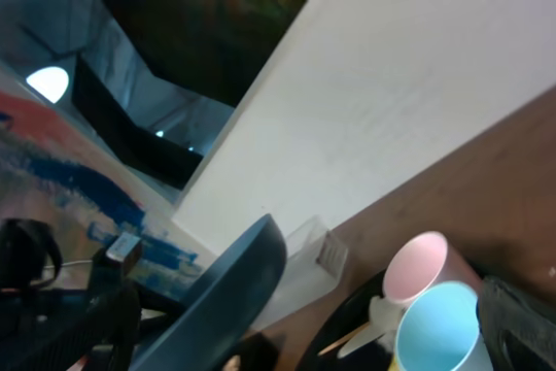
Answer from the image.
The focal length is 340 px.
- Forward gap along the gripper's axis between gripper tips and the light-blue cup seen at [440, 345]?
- 0.12m.
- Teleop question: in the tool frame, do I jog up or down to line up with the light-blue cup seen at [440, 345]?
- Down.
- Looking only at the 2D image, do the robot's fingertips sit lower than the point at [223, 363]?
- No.
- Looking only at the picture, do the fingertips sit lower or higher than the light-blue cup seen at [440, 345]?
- Higher.
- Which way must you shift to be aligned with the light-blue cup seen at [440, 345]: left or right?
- Right.
